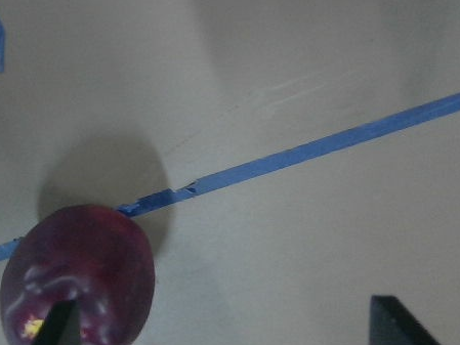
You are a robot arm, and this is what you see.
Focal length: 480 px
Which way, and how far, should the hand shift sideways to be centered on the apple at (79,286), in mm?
Left 60 mm.

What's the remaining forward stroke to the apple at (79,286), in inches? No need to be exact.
About 2 in.

